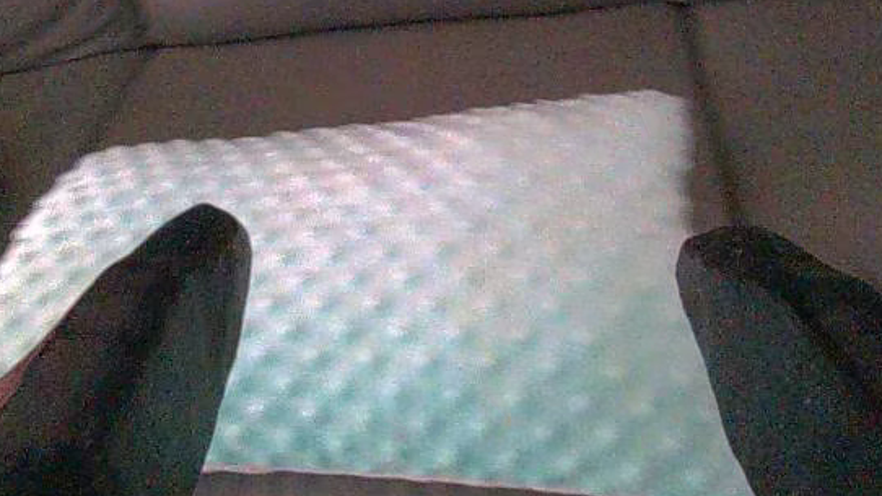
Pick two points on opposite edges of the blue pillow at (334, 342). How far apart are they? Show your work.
Real size ~ 20.0 cm
Edges: (331, 473), (340, 127)
Apparent size = sqrt((340 - 331)**2 + (473 - 127)**2) = 346 px
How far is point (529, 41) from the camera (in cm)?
57.3
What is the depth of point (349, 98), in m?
0.563
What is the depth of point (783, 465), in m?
0.075
